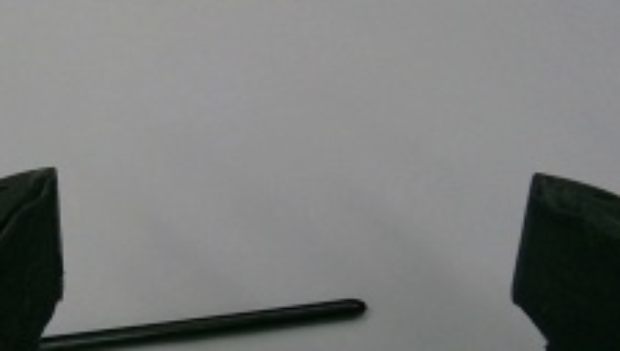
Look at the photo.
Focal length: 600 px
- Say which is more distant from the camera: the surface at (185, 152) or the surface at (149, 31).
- The surface at (149, 31).
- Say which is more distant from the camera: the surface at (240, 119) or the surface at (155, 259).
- The surface at (240, 119).
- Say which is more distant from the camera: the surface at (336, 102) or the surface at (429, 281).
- The surface at (336, 102).
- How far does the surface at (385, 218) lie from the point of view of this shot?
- About 205 mm.
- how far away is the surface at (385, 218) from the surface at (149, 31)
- About 141 mm.
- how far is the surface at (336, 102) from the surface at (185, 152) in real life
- About 63 mm.
